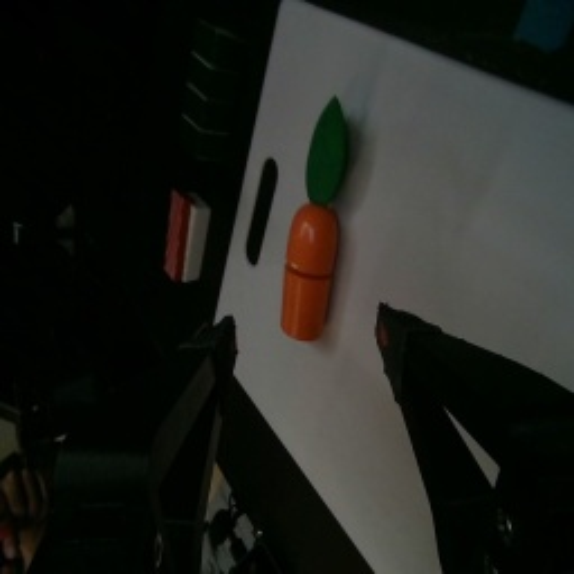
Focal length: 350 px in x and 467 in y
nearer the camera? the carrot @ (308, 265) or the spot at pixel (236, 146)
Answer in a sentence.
The carrot @ (308, 265) and the spot at pixel (236, 146) differ in depth, and the closer of them is the carrot @ (308, 265).
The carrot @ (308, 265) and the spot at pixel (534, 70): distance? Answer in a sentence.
Taking depth into account, the carrot @ (308, 265) and the spot at pixel (534, 70) are 15.5 cm apart.
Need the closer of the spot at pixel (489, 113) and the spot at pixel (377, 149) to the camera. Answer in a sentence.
Checking the spot at pixel (489, 113) against the spot at pixel (377, 149), the one with less depth is the spot at pixel (489, 113).
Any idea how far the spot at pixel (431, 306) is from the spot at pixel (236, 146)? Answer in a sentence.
The 3D distance between the spot at pixel (431, 306) and the spot at pixel (236, 146) comes to 22.6 cm.
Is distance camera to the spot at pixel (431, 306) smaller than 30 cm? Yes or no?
Yes.
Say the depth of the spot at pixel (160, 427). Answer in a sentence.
The distance from the camera to the spot at pixel (160, 427) is 7.7 cm.
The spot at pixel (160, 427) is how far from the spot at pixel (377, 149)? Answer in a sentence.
The estimated distance from the spot at pixel (160, 427) to the spot at pixel (377, 149) is 21.7 cm.
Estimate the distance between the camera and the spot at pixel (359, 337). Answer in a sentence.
The spot at pixel (359, 337) lies at roughly 27.3 cm from the camera.
